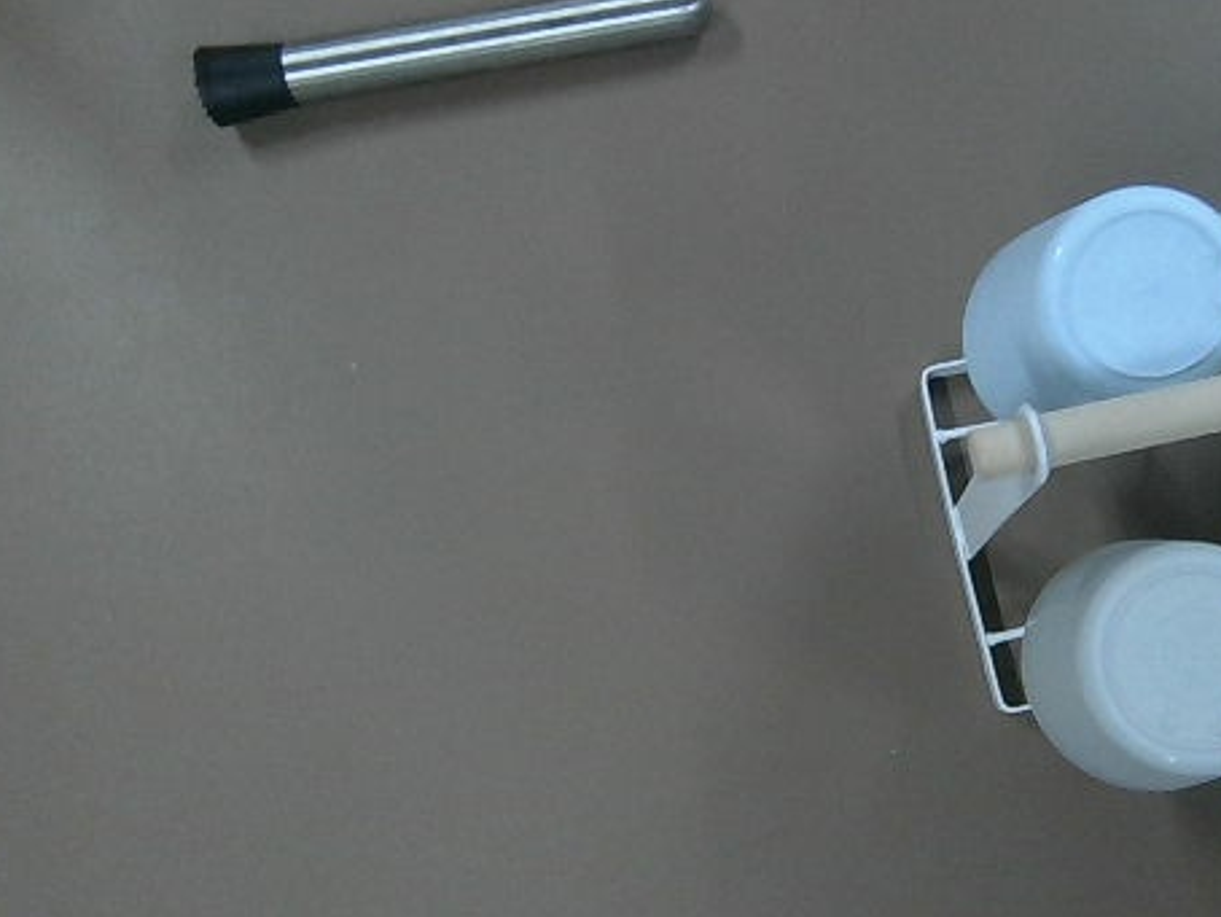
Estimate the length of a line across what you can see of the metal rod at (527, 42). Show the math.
Real size: about 20.6 cm
Endpoints: (198, 89), (709, 17)
Size in the image = sqrt((709 - 198)^2 + (89 - 17)^2) = 516 px
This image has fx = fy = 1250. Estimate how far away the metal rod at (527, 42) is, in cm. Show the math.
Distance from the camera = focal length * real size / size in the image = 1250 * 20.6 / 516 = 49.9 cm
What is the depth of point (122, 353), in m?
0.505
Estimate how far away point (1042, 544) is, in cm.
47.4
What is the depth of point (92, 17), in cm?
53.5
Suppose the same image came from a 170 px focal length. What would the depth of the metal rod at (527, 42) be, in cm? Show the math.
Distance from the camera = focal length * real size / size in the image = 170 * 20.6 / 516 = 6.8 cm
